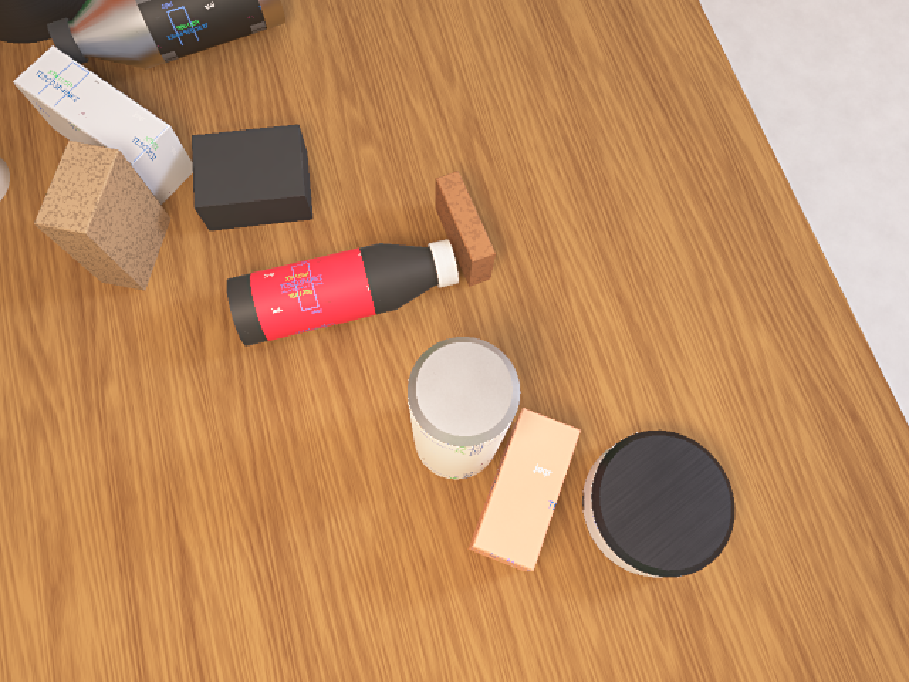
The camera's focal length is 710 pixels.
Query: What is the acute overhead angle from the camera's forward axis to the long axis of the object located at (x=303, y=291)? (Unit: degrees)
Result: 70 deg
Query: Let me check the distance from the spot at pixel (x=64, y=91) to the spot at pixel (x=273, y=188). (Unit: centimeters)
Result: 15.0 cm
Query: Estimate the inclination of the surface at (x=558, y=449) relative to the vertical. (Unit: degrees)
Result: 90 deg
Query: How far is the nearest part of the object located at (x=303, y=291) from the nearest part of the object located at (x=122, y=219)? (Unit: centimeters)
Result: 6.3 cm
